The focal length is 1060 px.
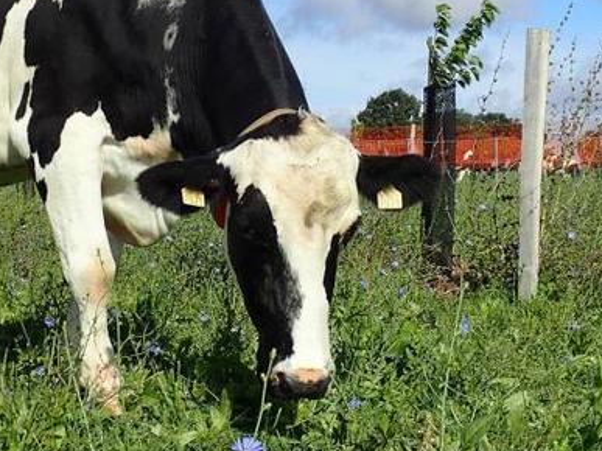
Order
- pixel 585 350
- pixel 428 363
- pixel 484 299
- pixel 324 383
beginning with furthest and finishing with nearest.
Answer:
pixel 484 299, pixel 585 350, pixel 428 363, pixel 324 383

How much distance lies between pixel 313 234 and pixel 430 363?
90cm

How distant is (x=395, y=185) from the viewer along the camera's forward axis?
4.37 meters

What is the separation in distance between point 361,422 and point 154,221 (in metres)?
1.59

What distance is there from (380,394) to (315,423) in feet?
1.21

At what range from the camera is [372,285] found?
5845 millimetres

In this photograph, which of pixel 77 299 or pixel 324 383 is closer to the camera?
pixel 324 383

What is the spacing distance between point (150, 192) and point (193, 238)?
127 inches

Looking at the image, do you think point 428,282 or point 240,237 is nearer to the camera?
point 240,237

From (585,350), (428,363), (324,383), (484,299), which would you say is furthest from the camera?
(484,299)

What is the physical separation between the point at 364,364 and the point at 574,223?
11.3ft

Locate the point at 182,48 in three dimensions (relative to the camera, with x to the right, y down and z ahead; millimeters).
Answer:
(-512, -765, 4574)

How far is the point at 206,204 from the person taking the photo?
4196 mm

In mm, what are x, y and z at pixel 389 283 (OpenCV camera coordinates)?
(501, 330, 6074)

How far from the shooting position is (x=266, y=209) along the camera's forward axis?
388 centimetres

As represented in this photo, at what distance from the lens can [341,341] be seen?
4695 millimetres

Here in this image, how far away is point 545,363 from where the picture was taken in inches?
196

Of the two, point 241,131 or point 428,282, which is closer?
point 241,131

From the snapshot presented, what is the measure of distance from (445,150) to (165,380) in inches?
164

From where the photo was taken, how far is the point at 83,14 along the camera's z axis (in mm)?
4598

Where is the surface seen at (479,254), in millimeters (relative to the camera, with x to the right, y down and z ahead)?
(1223, 196, 7369)

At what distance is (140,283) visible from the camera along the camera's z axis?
21.5 ft

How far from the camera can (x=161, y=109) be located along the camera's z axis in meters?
4.60
